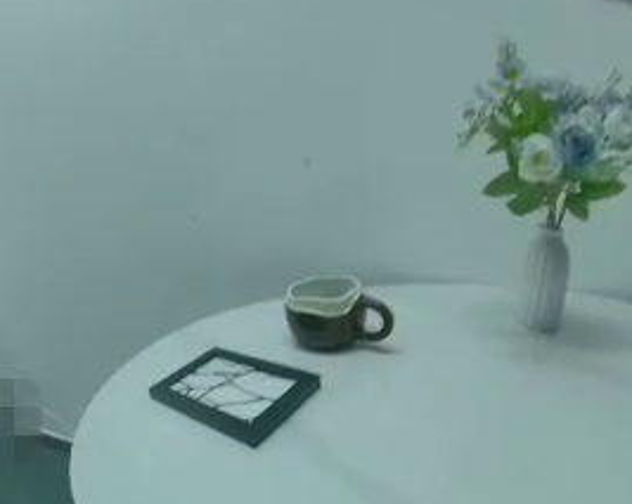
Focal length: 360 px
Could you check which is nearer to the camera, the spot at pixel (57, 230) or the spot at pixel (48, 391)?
spot at pixel (57, 230)
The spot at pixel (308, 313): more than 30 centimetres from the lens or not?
Yep.
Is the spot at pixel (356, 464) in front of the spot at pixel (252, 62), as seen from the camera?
Yep.
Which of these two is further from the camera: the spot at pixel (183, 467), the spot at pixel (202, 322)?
spot at pixel (202, 322)
